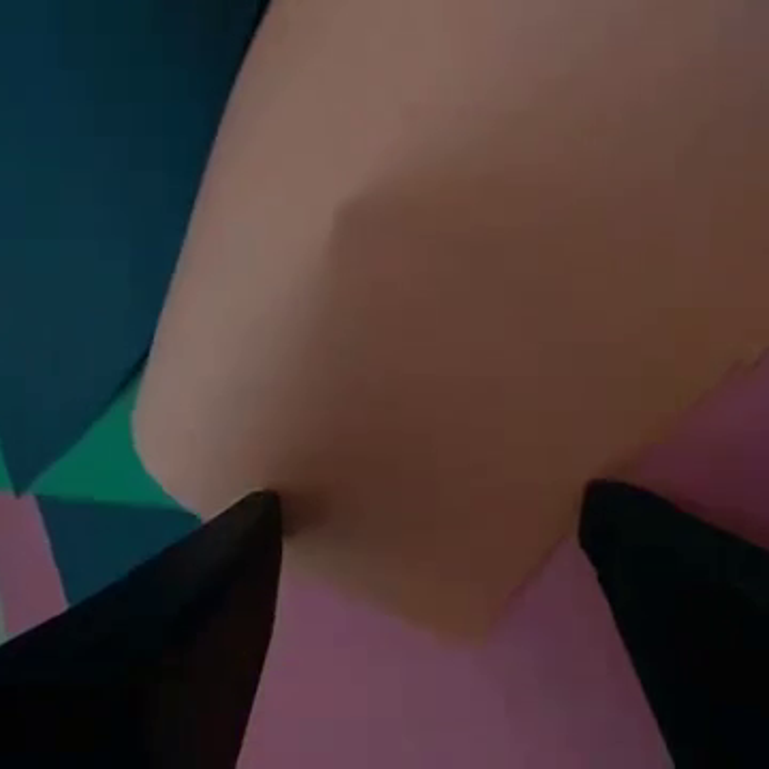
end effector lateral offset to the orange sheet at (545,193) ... Right 1.4 centimeters.
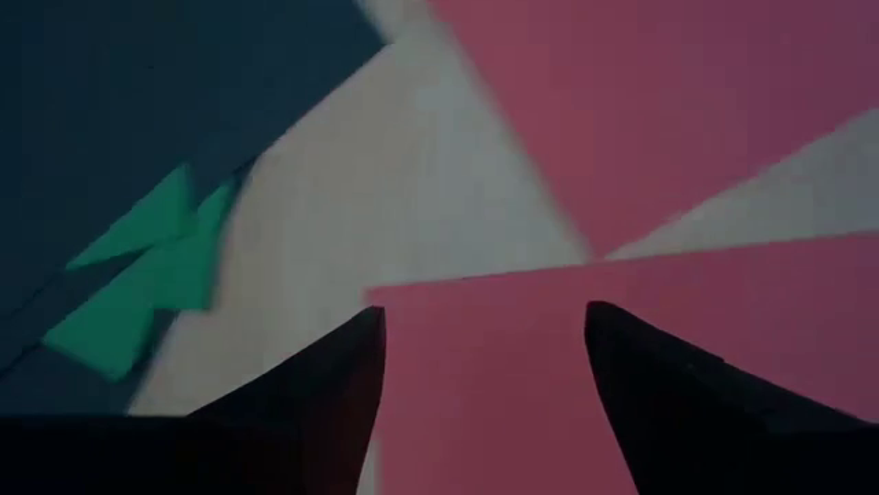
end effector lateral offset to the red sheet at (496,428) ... Right 1.1 centimeters.
